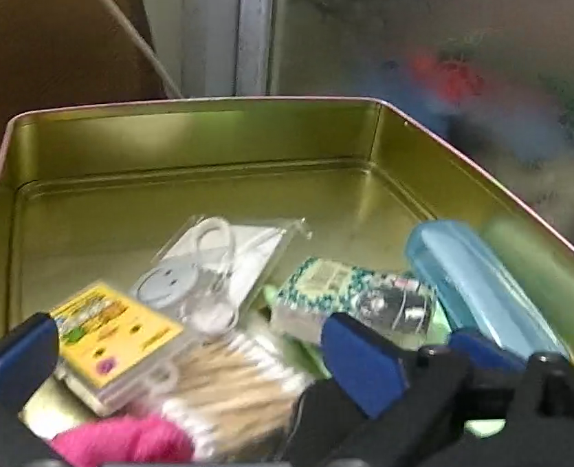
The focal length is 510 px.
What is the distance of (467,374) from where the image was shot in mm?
95

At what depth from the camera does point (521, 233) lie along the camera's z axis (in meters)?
0.290

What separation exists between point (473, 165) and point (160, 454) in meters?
0.264

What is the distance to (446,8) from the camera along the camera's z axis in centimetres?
37.4

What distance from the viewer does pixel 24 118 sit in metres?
0.297

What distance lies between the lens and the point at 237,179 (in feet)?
1.275

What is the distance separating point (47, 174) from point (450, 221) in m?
0.276

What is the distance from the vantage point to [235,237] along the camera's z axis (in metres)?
0.288

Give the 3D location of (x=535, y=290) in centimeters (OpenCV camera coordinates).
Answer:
(15.1, 3.5, 28.1)

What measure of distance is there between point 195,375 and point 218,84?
1.342ft

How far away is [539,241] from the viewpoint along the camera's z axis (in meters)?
0.276

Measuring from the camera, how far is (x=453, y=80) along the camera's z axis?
39.9cm

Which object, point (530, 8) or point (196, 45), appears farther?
point (196, 45)

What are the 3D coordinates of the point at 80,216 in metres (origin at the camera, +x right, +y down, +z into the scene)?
(-0.137, -0.010, 0.322)

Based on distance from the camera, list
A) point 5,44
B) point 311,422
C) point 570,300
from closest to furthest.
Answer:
point 311,422 → point 570,300 → point 5,44

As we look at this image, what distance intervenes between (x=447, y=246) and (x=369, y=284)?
3.01 inches

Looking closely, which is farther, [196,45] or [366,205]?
[196,45]
